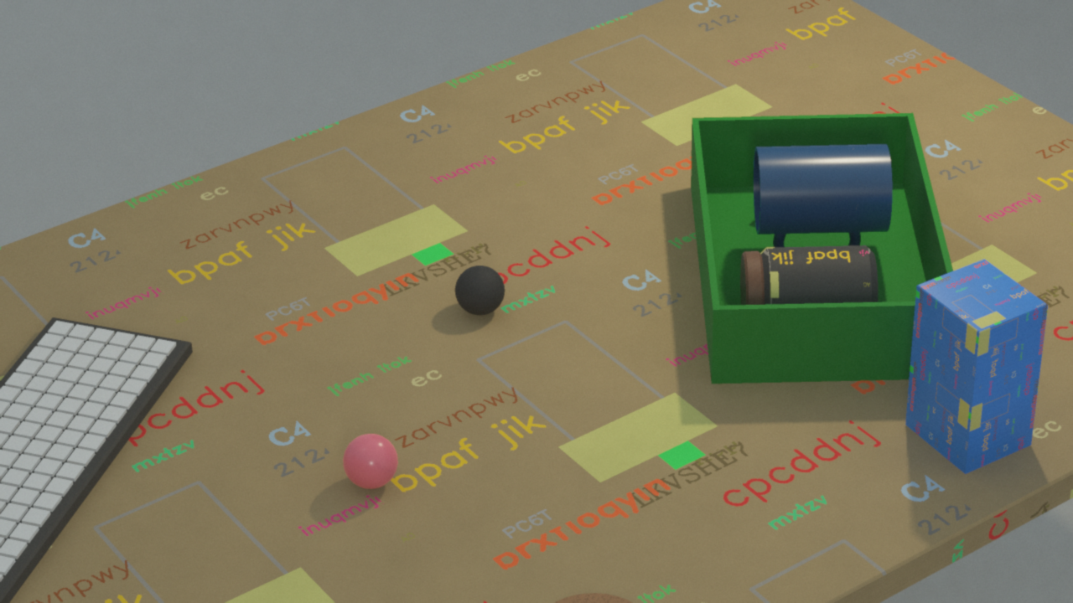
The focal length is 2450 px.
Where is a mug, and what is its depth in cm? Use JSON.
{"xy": [822, 190], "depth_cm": 207.2}
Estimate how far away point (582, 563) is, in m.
1.833
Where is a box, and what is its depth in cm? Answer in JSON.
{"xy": [975, 365], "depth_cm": 184.7}
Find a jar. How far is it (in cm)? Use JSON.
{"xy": [809, 275], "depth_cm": 201.5}
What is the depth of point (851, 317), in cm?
197.3
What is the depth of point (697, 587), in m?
1.808
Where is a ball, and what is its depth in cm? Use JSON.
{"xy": [479, 290], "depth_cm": 206.9}
